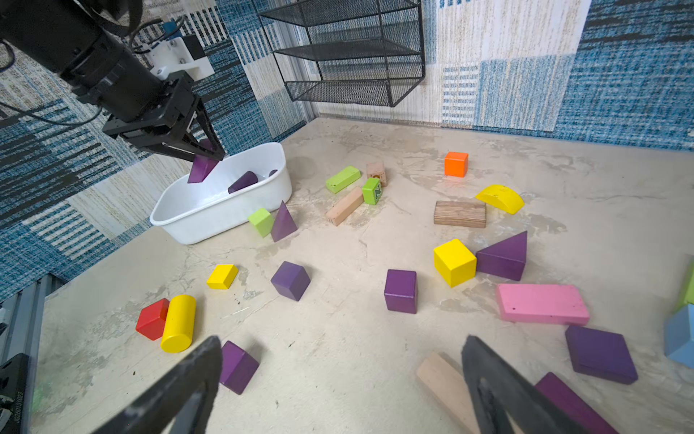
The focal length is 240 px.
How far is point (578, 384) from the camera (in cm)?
18.2
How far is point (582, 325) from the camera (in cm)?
20.6
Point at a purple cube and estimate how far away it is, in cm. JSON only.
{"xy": [401, 281], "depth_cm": 24.7}
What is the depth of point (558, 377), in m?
0.188
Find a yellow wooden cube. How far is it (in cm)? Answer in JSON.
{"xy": [454, 259], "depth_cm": 24.8}
